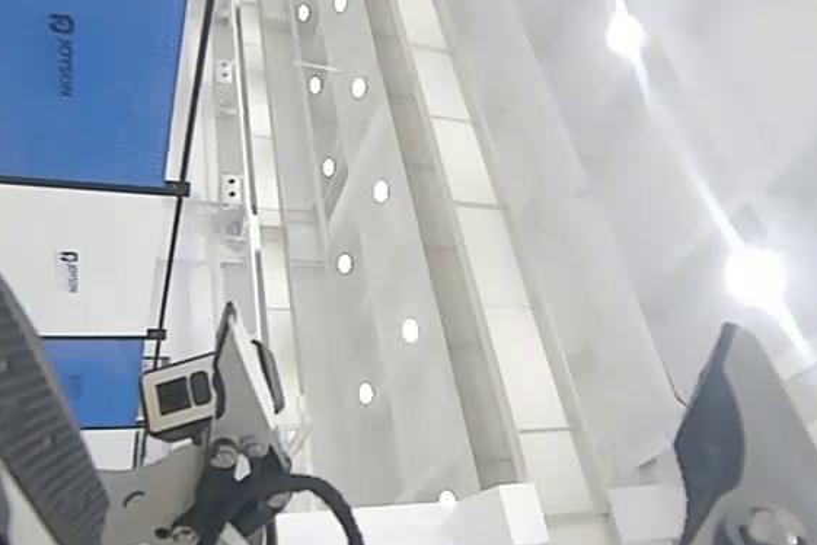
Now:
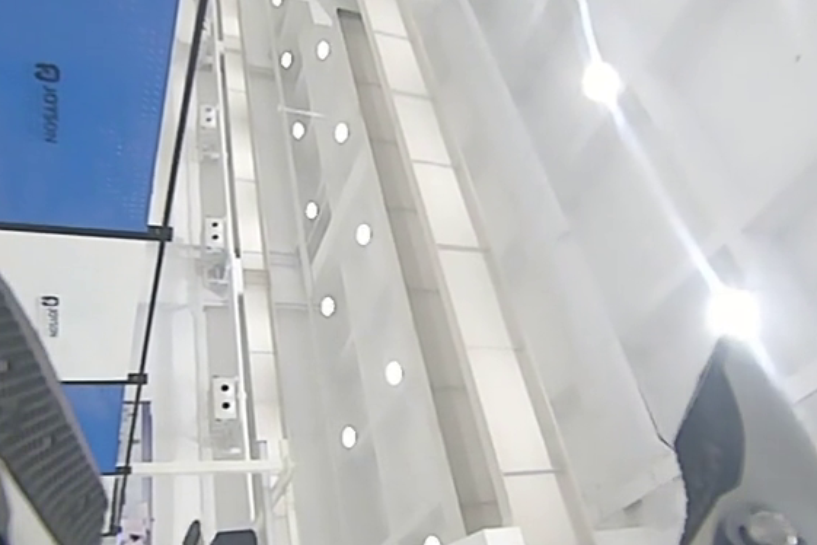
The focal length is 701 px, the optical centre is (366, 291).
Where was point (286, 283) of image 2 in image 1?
[303, 240]
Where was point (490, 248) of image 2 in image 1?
[508, 205]
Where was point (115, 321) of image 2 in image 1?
[134, 276]
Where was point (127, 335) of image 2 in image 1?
[145, 291]
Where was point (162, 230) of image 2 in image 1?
[179, 186]
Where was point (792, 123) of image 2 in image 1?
out of view
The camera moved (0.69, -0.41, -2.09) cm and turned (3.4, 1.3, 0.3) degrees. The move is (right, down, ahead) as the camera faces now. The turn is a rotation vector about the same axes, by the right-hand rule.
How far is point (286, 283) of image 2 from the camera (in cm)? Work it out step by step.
In image 1: (303, 240)
Lens distortion: small
Without the rotation = (303, 240) rotated by (-3.4, -1.3, -0.3) degrees = (287, 282)
Shift in x = 287 - 286 = 1 px, too small to triangulate
Depth by eye ~ 856.3 cm
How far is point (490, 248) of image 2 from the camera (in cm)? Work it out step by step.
In image 1: (508, 205)
Lens distortion: small
Without the rotation = (508, 205) rotated by (-3.4, -1.3, -0.3) degrees = (490, 247)
Shift in y = 247 - 248 = -1 px, too small to triangulate
Depth by eye ~ 675.0 cm
